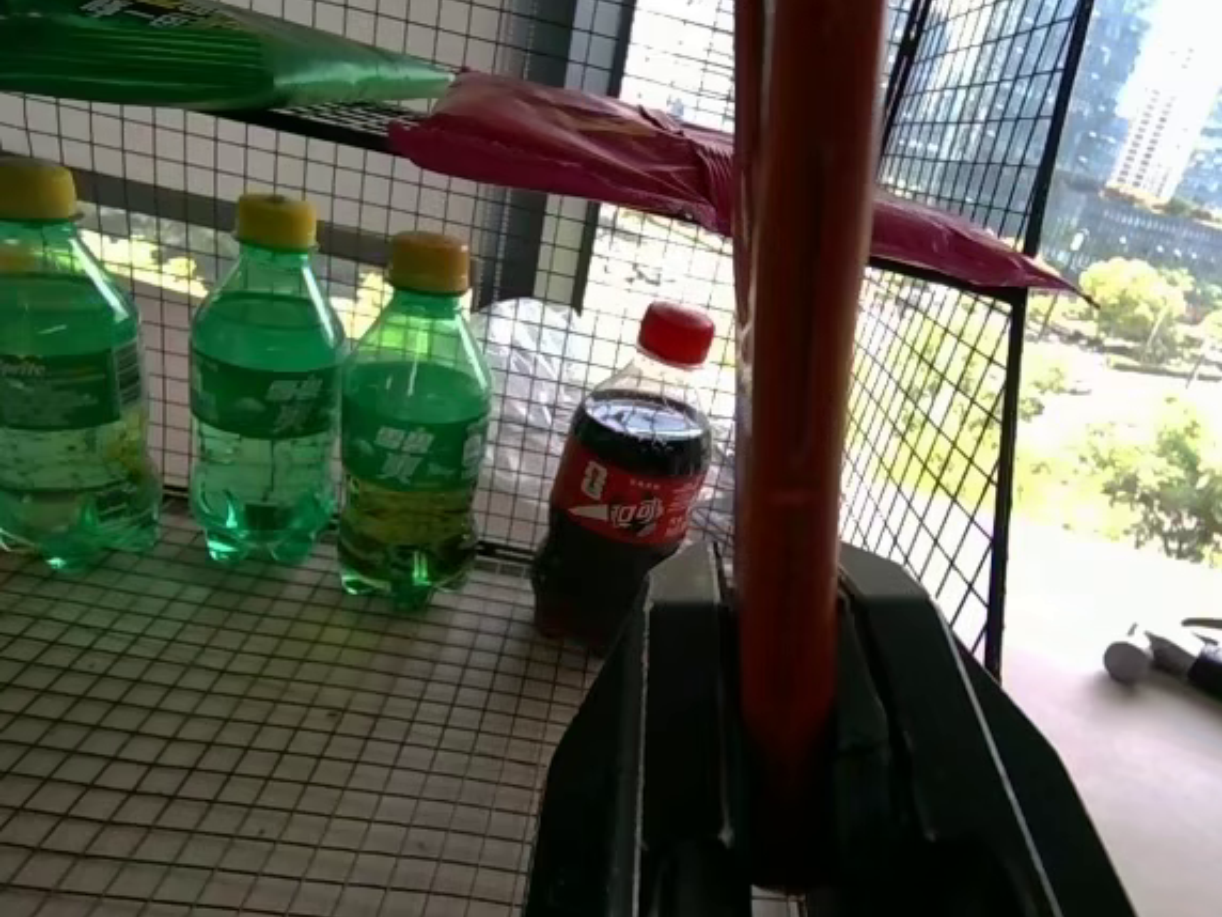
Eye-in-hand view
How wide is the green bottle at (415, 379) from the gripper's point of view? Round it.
6 centimeters.
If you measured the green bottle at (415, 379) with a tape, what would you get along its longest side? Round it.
16 centimeters.
